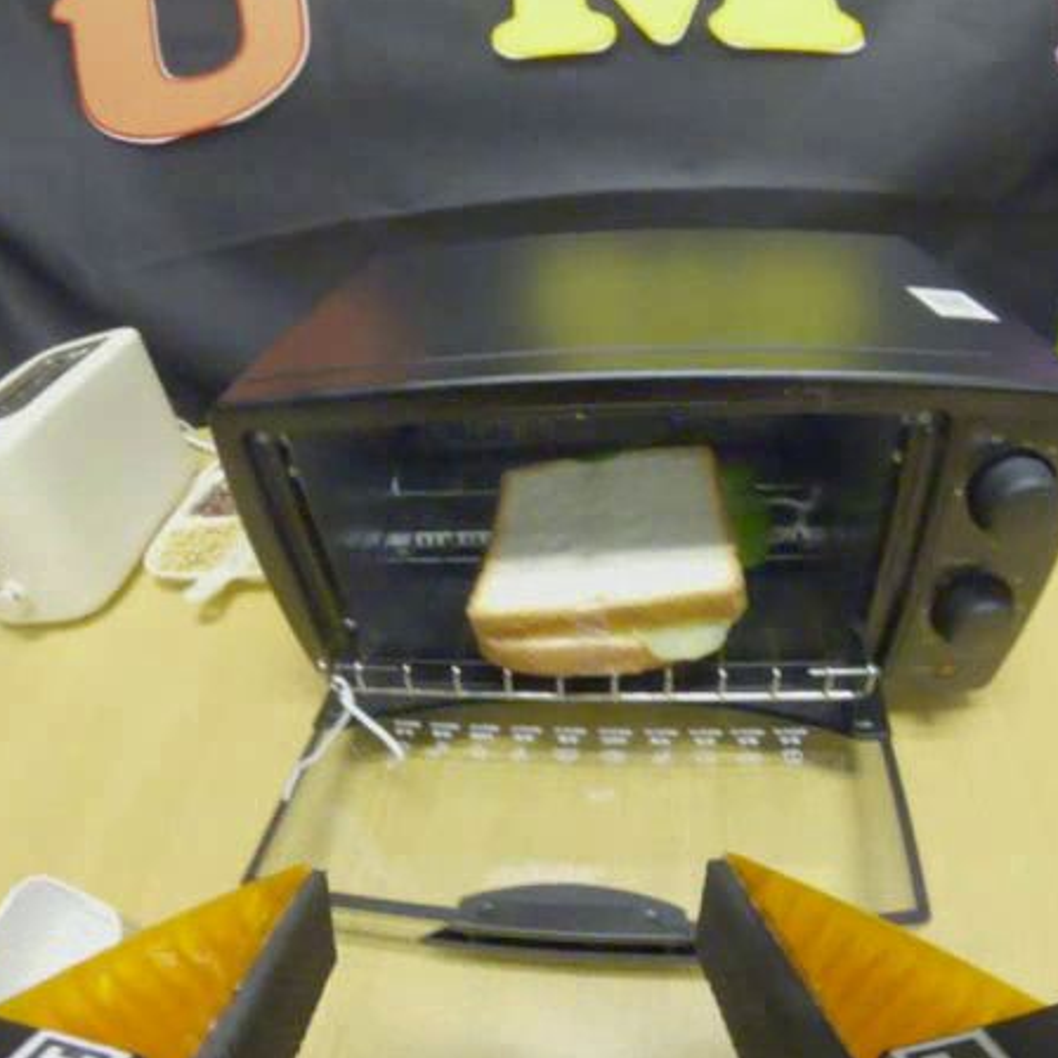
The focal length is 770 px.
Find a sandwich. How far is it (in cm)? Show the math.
Position in the image: (615, 563)
Edge pixels: (474, 584), (741, 548)
Size in pixels = sqrt((741 - 474)^2 + (584 - 548)^2) = 269 px
Physical size: about 10.1 cm
Distance = focal length * physical size / size in pixels = 770 * 10.1 / 269 = 28.9 cm
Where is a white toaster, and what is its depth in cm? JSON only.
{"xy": [46, 475], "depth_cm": 40.8}
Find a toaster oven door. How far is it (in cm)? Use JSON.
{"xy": [596, 813], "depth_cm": 31.7}
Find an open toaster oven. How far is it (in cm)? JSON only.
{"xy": [660, 312], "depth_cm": 27.2}
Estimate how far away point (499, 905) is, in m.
0.274
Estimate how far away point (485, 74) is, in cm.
54.0
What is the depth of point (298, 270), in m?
0.668
